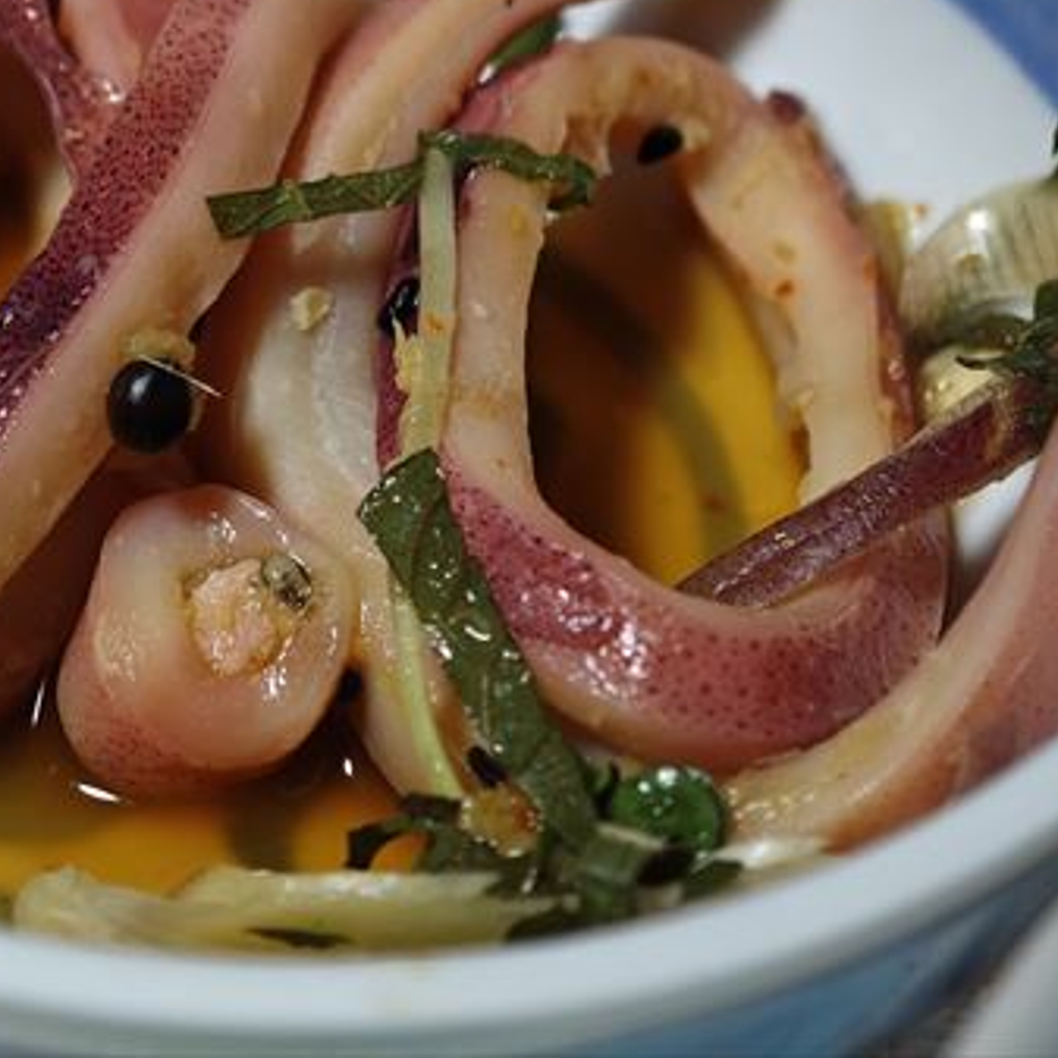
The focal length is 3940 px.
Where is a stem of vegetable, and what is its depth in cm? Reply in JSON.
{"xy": [431, 306], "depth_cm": 23.2}
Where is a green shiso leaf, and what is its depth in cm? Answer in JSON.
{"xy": [475, 642], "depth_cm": 21.9}
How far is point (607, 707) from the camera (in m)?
0.217
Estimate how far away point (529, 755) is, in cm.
21.4
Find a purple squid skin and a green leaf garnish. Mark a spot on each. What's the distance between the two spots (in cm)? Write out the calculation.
Purple squid skin: pixel (54, 309), depth ≈ 22.8 cm
Green leaf garnish: pixel (525, 745), depth ≈ 21.4 cm
Difference in the image plane ≈ 3.5 cm
Depth difference = 22.8 - 21.4 = 1.4 cm
Straight-line distance = √(difference in the image plane² + depth difference²) = √(3.5² + 1.4²) = 3.8 cm
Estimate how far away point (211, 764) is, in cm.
22.9
